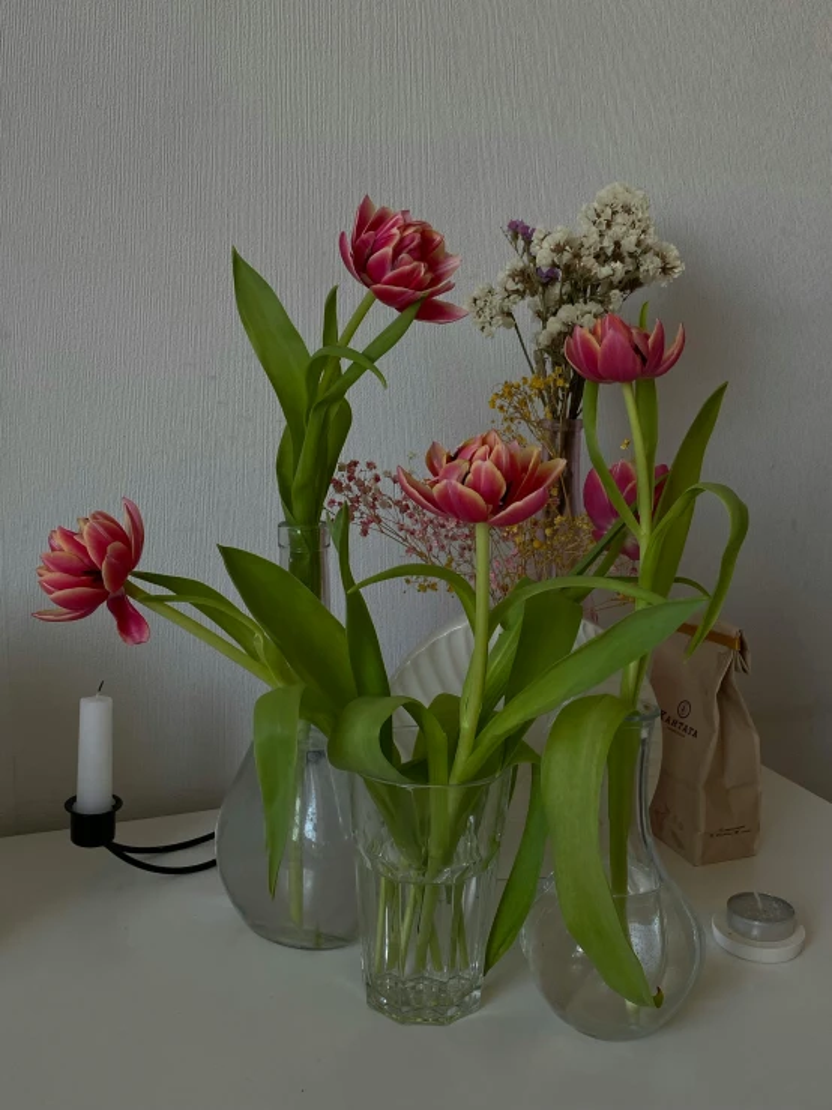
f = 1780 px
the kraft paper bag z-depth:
114.0 cm
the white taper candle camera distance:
107.8 cm
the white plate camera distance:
111.9 cm
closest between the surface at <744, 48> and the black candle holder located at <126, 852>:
The black candle holder located at <126, 852>
